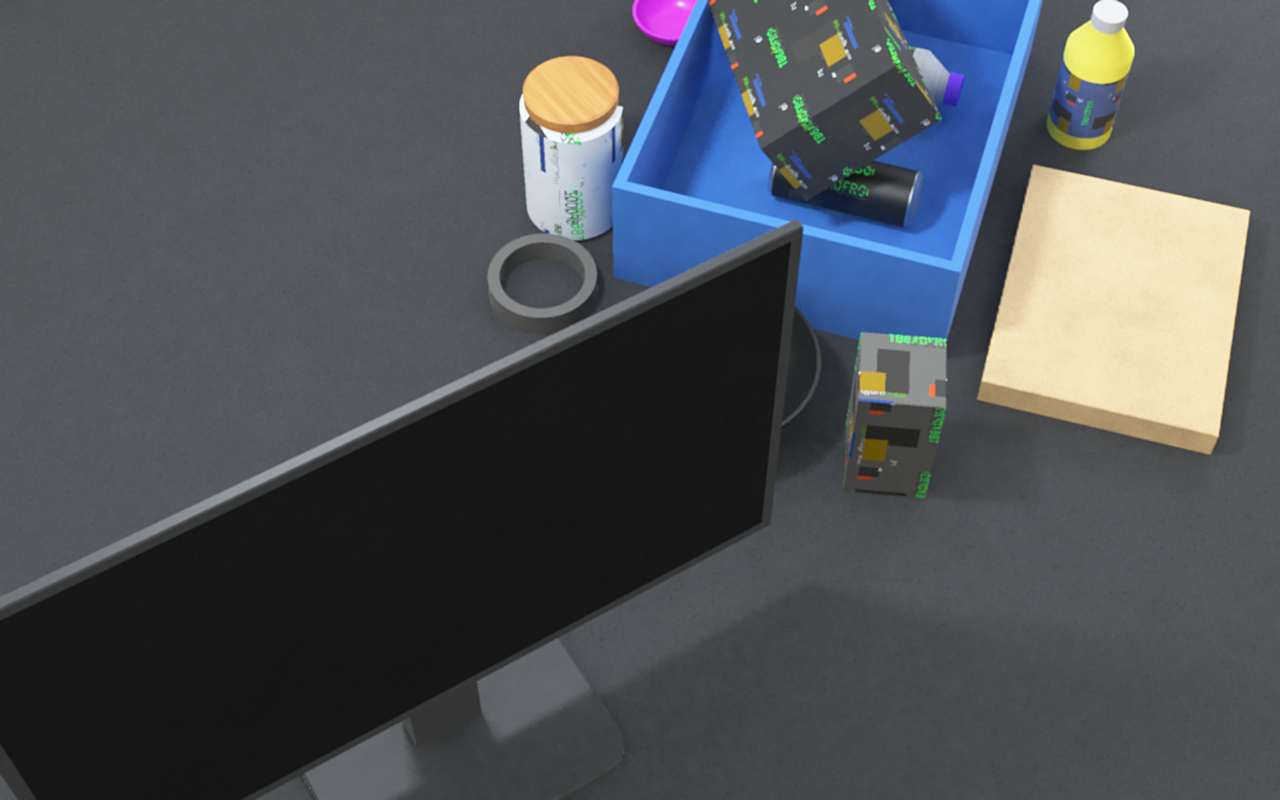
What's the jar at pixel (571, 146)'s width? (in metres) The jar at pixel (571, 146) is roughly 0.09 meters across.
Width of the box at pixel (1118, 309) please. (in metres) The width across the box at pixel (1118, 309) works out to 0.20 meters.
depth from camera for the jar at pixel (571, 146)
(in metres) In camera coordinates, the jar at pixel (571, 146) has a depth of 1.57 meters.
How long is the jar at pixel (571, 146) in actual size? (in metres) At full length, the jar at pixel (571, 146) measures close to 0.17 meters.
